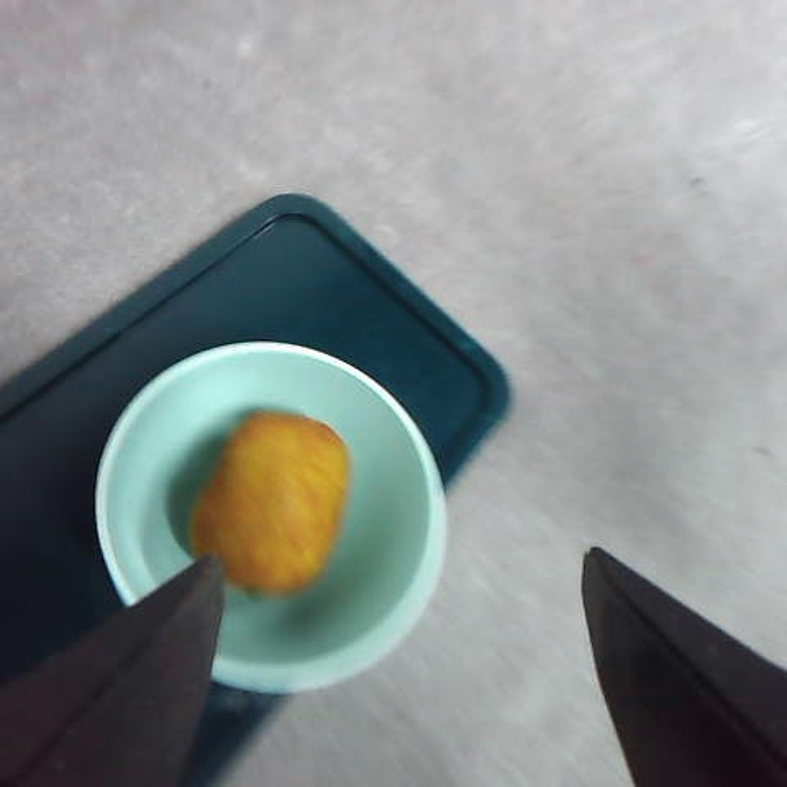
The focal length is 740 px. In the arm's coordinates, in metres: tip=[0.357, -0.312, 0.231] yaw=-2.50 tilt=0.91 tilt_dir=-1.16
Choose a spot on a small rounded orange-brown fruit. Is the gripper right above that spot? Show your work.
Small rounded orange-brown fruit: at (268, 512)
Spot straight below the gripper: (268, 717)
Offset right in the image ≈ -0.011 m
Offset up in the image ≈ 0.064 m
Image right, in the arm's axes = (cos(yaw), sin(yaw)) = (cos(-2.50), sin(-2.50)) = (-0.801, -0.598)
Image up, in the arm's axes = (-sin(yaw), cos(yaw)) = (0.598, -0.801)
Move = offset right * image right + offset up * image up = -0.011 * (-0.801, -0.598) + 0.064 * (0.598, -0.801) = (0.047, -0.045) m
Target = tip + move = (0.357, -0.312) + (0.047, -0.045) = (0.404, -0.357) m
Length of the move = sqrt(0.047^2 + (-0.045)^2) = 0.065 m
Lined up (within 0.02 m)? 0.065 >= 0.02, so no
